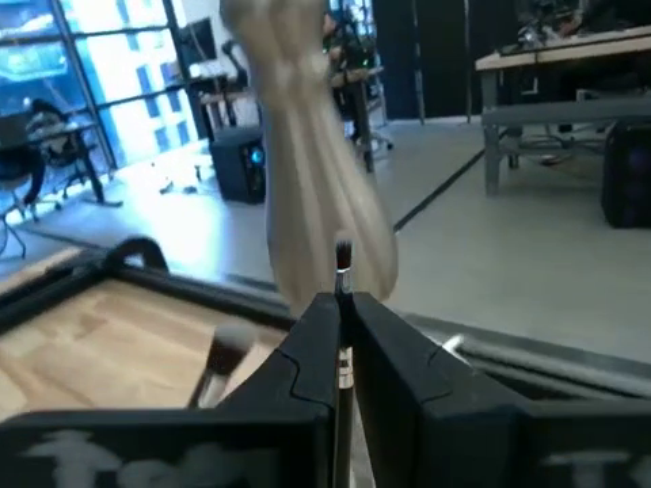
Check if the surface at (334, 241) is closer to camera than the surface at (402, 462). No.
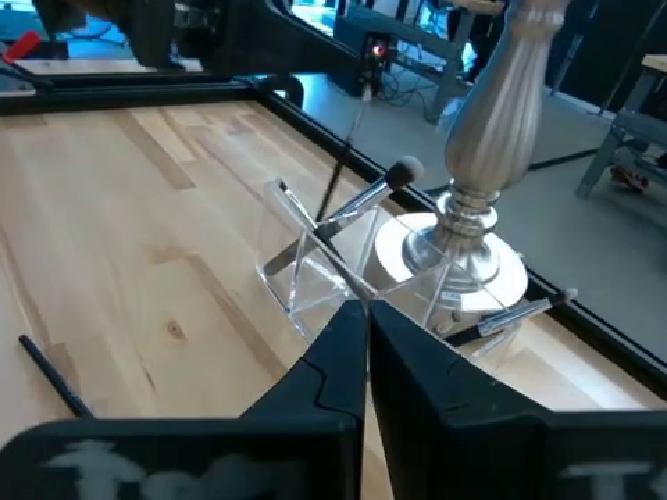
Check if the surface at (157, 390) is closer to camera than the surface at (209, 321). Yes.
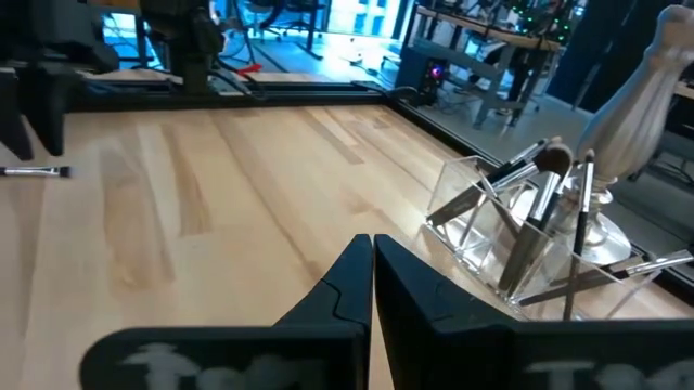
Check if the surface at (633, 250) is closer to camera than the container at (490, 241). No.
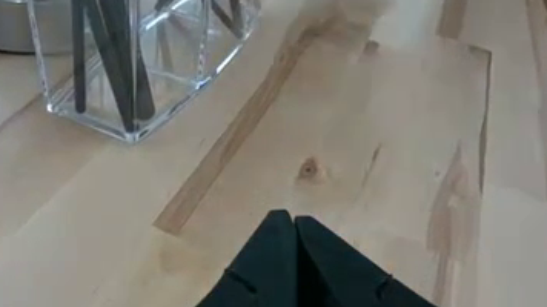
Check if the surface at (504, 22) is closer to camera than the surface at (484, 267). No.
